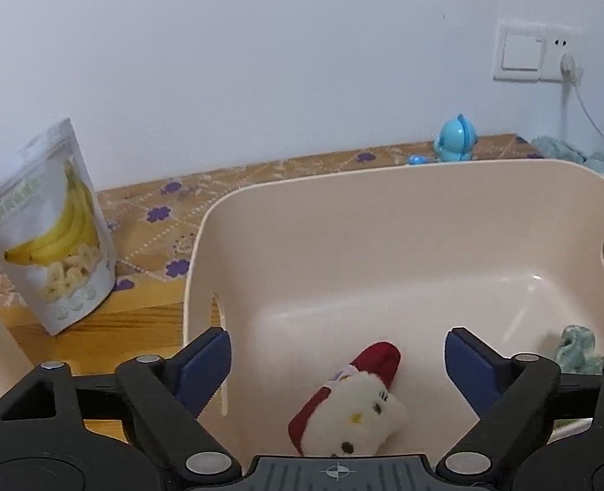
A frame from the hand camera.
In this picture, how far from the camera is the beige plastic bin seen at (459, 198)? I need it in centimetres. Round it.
~32 cm
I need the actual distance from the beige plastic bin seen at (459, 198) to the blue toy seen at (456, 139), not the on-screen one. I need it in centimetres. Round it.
~21 cm
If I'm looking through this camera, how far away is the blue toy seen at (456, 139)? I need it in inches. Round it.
~19 in
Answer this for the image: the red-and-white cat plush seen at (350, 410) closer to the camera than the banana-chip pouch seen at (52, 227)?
Yep
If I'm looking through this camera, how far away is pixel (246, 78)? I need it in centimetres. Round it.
~49 cm
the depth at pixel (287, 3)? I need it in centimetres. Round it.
~45 cm
